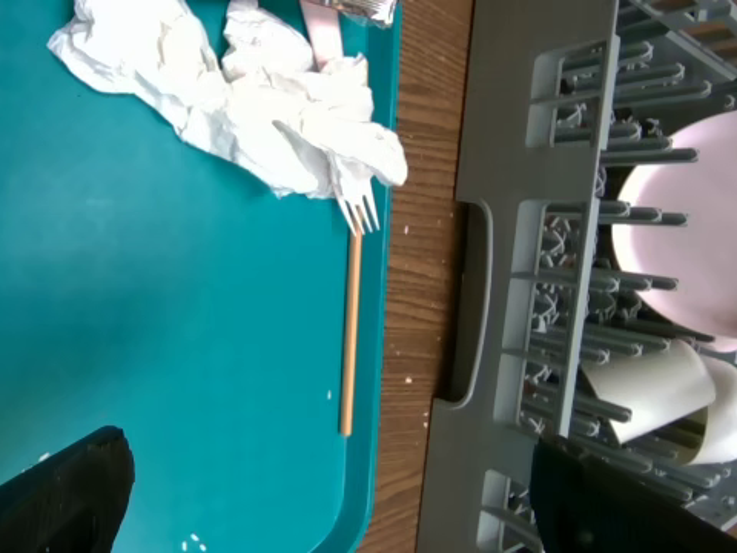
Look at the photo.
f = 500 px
[request] What distance along the pointing axis separates the jaws from the grey rack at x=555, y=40? Answer in a sentence.
[reply] The forward distance from the fingertips along the tool axis to the grey rack is 27.8cm.
[request] Tell the distance of the fingers tips to the white napkin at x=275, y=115. Answer in a sentence.
[reply] The distance from the fingertips to the white napkin is 18.6cm.
[request] Compute the x-y correction (gripper frame, no approach) needed to point the gripper at the grey rack. Answer in a sentence.
[reply] To center the grey rack on the tool axis, the gripper moves 14.1cm right and 6.9cm up.
